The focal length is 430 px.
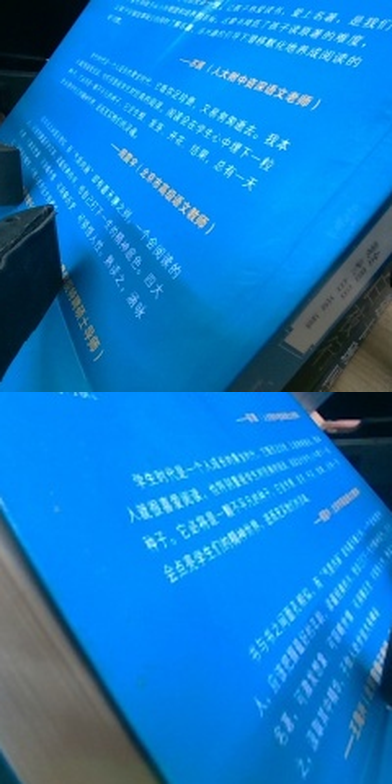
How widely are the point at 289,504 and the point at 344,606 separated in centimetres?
2.9

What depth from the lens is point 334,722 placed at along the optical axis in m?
0.082

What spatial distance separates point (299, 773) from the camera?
6.9 cm

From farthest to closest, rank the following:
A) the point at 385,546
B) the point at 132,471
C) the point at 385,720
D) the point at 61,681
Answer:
the point at 385,546, the point at 385,720, the point at 132,471, the point at 61,681

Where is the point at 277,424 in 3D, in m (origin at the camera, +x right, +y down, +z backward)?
(0.027, -0.055, -0.148)

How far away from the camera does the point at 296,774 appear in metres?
0.068

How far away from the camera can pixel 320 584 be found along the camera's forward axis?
10.4cm

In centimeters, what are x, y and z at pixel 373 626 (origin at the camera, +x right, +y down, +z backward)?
(4.3, 1.0, -11.3)

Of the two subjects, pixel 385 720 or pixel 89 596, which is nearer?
pixel 89 596

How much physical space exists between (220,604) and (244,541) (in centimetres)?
2.0

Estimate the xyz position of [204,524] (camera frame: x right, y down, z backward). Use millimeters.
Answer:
(1, -12, -82)

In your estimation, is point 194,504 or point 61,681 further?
point 194,504

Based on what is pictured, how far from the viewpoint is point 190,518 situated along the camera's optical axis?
3.15 inches

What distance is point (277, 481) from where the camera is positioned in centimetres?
11.7

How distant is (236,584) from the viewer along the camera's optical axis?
8.0 centimetres

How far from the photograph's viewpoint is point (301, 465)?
0.465 feet

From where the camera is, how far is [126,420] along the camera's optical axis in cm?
8.0

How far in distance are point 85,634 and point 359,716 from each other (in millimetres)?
62

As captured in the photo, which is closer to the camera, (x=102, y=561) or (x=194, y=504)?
(x=102, y=561)

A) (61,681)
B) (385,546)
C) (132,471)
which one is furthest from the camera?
(385,546)

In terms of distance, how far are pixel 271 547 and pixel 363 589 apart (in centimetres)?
4.0

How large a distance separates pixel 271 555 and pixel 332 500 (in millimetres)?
63
